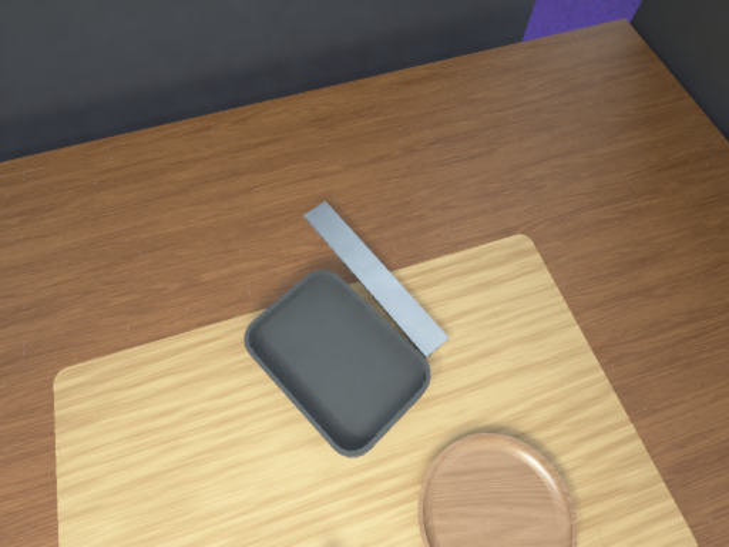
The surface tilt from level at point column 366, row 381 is 0 deg.
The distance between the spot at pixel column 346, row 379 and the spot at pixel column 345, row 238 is 16 centimeters.
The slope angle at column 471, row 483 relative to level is 0 deg.
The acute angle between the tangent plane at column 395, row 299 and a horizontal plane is 0 deg.
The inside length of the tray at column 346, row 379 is 16 centimeters.
